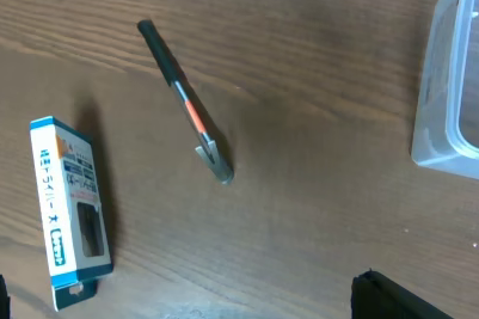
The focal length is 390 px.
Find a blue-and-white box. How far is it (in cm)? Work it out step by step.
Pixel: (62, 152)
Endpoints: (58, 120), (85, 298)
Apparent size = sqrt((85 - 58)**2 + (298 - 120)**2) = 180 px
True size ~ 15.5 cm
Depth = focal length * true size / apparent size = 390 * 15.5 / 180 = 33.6 cm
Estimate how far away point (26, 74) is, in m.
0.415
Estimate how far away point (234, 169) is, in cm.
36.0
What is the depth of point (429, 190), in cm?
33.1
